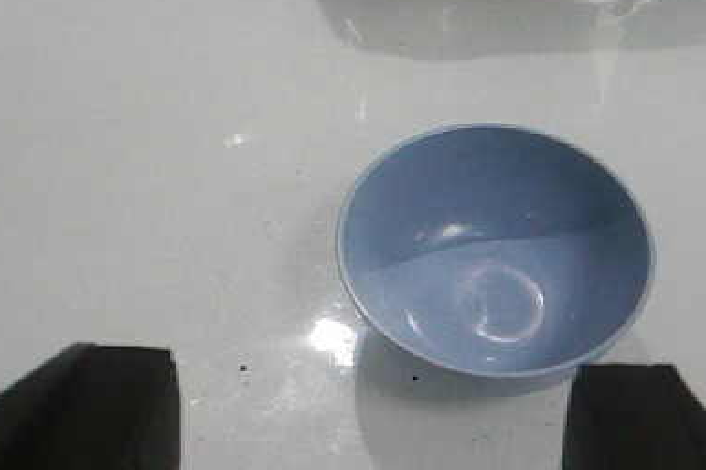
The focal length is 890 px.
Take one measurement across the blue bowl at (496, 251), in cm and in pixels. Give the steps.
Real size ≈ 13.3 cm
Edges: (347, 202), (642, 300)
Apparent size = √((642 - 347)² + (300 - 202)²) = 311 px
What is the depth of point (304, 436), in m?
0.39
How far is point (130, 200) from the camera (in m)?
0.47
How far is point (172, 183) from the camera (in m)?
0.48
